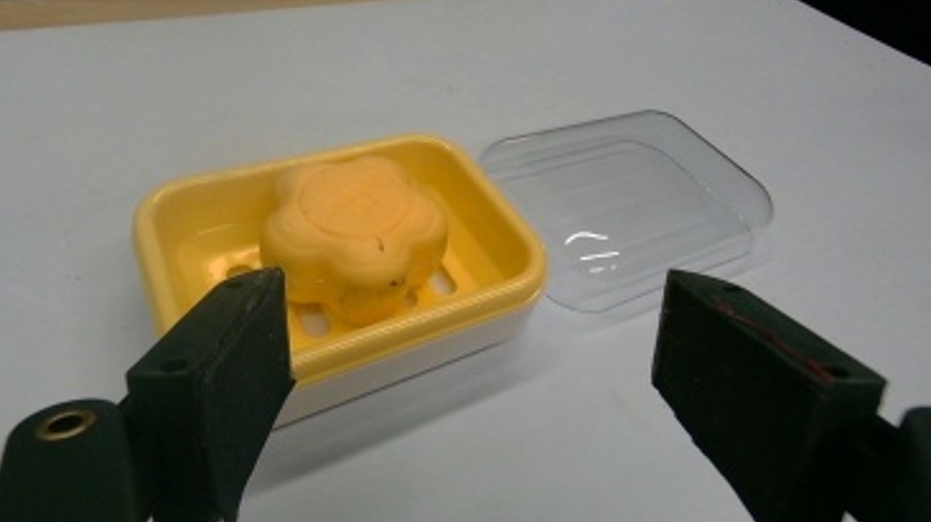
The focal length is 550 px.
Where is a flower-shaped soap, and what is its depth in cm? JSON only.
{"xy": [354, 230], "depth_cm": 17.8}
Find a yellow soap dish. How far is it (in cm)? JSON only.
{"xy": [199, 215], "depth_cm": 20.2}
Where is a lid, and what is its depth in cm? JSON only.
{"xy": [642, 204], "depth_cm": 28.1}
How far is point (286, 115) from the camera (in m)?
0.291
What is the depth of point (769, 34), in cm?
45.6
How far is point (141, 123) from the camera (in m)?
0.271
